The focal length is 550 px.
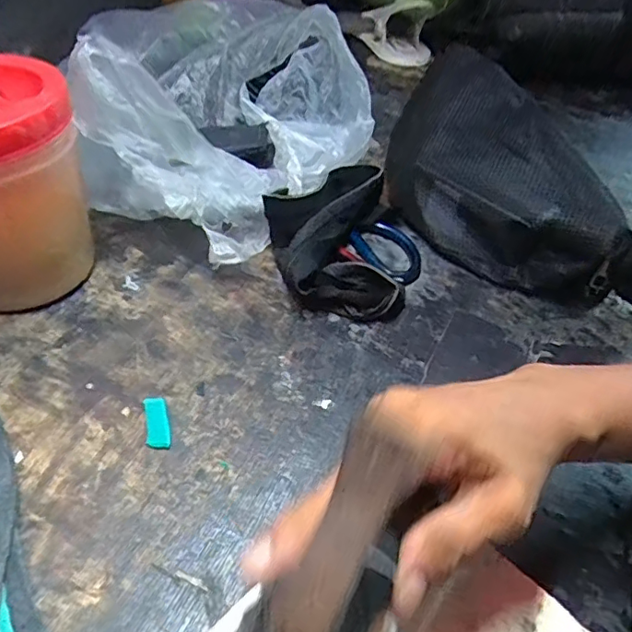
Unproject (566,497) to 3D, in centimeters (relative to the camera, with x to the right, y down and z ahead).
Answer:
(15.3, 11.1, 33.5)

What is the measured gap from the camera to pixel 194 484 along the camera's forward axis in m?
0.319

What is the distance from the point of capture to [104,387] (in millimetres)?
358

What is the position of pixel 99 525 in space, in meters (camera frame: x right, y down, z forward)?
(-0.117, 0.114, 0.297)

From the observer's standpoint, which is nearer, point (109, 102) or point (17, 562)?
point (17, 562)

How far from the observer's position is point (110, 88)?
0.378m

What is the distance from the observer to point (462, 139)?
0.488m

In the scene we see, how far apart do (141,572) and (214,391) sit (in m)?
0.119

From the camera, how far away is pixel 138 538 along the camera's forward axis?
294 millimetres

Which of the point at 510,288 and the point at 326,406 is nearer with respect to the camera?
the point at 326,406

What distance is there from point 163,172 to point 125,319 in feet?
0.372

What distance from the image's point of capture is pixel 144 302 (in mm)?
418

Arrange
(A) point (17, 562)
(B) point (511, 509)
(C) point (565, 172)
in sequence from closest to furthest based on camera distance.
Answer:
(B) point (511, 509)
(A) point (17, 562)
(C) point (565, 172)

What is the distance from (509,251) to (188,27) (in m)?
0.409

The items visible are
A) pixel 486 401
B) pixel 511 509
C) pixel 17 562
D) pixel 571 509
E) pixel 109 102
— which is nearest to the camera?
pixel 511 509

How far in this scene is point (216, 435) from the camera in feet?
1.126

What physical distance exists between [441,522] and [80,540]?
198mm

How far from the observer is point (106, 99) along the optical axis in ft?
1.227

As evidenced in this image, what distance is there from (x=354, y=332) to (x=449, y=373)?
0.076 meters

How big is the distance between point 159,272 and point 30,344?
11.0 centimetres

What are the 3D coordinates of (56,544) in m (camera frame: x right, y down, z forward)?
(-0.136, 0.120, 0.287)

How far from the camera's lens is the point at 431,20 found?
0.784 metres

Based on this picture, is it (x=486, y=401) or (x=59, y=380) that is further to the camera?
(x=59, y=380)
